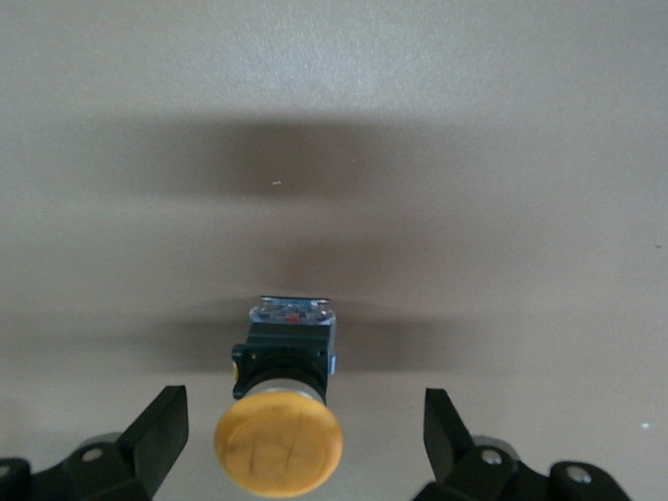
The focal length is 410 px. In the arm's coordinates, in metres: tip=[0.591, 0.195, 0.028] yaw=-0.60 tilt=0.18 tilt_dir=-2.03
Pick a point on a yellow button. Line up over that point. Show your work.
Yellow button: pixel (279, 438)
Spot straight below the gripper: (310, 399)
Error right in the image ≈ -0.007 m
Error up in the image ≈ 0.019 m, ignoring height (the point only appears below the landing spot because of the viewpoint)
Image right, in the arm's axes = (cos(yaw), sin(yaw)) = (cos(-0.60), sin(-0.60)) = (0.825, -0.565)
Image up, in the arm's axes = (-sin(yaw), cos(yaw)) = (0.565, 0.825)
Move = error right × image right + error up × image up = -0.007 × (0.825, -0.565) + 0.019 × (0.565, 0.825) = (0.005, 0.020) m
New position = tip + move = (0.591, 0.195) + (0.005, 0.020) = (0.596, 0.215) m
Distance to move = √(0.005² + 0.020²) = 0.021 m
Lined up before moving (within 0.02 m)? 0.021 ≥ 0.02, so no
